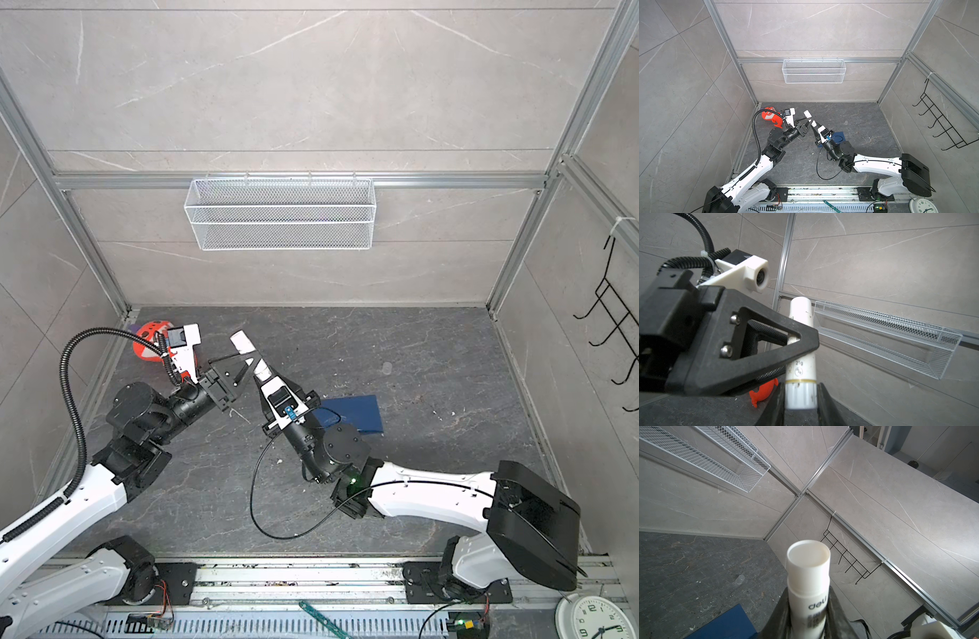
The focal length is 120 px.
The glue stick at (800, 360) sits 2.2 centimetres from the gripper's fingertips.
